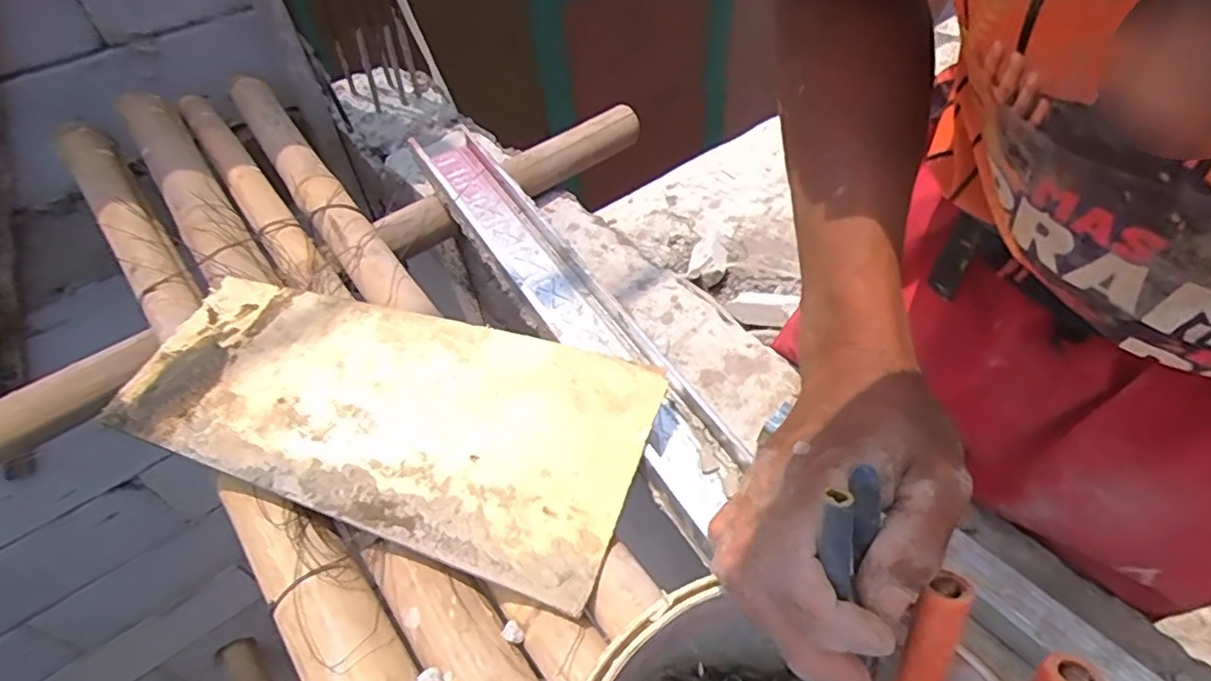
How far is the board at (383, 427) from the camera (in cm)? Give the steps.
Edges: (181, 323), (624, 506)
True span: about 36.9 cm
Span in the image = sqrt((624 - 181)^2 + (506 - 323)^2) = 479 px
Focal length: about 630 px
Depth = focal length * true span / span in the image = 630 * 36.9 / 479 = 48.5 cm
